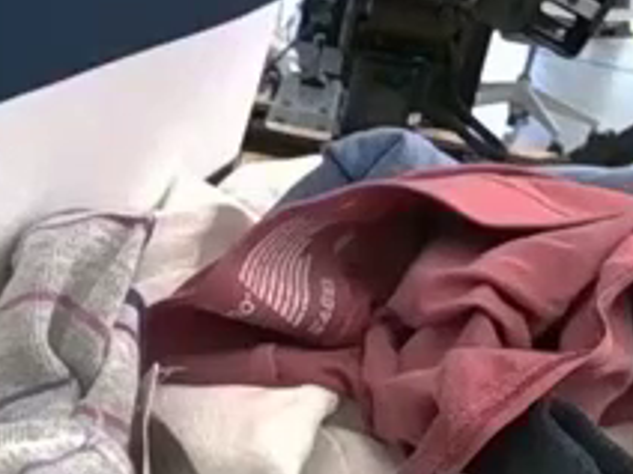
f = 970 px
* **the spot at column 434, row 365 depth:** 218 mm
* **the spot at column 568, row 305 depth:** 218 mm
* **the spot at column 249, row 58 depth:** 372 mm
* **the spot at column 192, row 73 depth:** 314 mm
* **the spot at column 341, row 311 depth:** 254 mm
